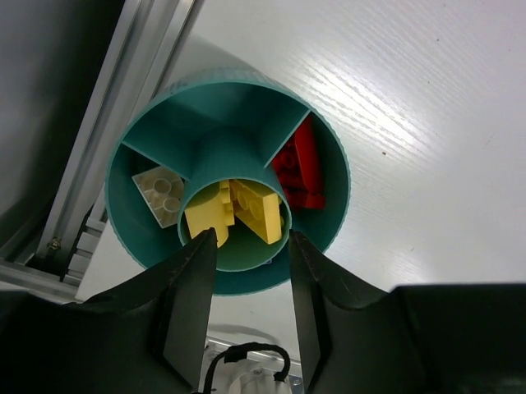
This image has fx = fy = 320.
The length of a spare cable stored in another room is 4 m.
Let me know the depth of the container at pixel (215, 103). 9.2 in or so.
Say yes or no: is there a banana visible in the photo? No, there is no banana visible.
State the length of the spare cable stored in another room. 4 m
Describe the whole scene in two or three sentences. A round teal container with divided compartments sits on a pale, smooth surface, holding yellow, red and whitish toy-like blocks. Two dark gripper fingers reach in from the bottom of the view. A metallic rail or frame runs along the left side, next to a dark area.
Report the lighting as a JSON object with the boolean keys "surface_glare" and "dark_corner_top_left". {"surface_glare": true, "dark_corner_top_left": true}
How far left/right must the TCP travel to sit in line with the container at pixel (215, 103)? Estimate: 1.1 in left.
